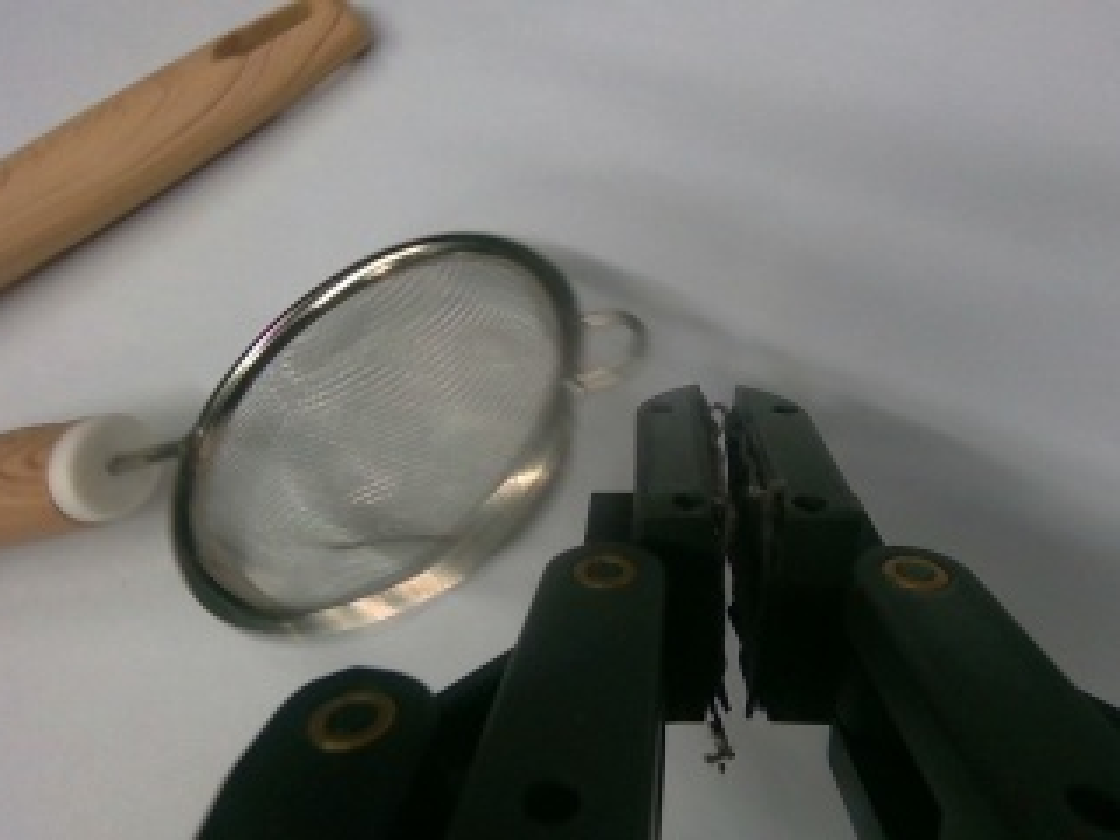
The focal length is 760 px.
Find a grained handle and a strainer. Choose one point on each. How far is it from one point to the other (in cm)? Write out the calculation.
Grained handle: pixel (8, 488), depth ~ 13.2 cm
Strainer: pixel (376, 446), depth ~ 13.9 cm
Gap across the image ~ 6.3 cm
Depth gap = 13.9 - 13.2 = 0.7 cm
Total distance = sqrt(gap across the image**2 + depth gap**2) = sqrt(6.3**2 + 0.7**2) = 6.3 cm
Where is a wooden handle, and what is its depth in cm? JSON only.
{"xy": [82, 176], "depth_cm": 15.7}
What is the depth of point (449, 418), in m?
0.139
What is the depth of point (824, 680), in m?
0.079
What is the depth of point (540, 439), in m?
0.137
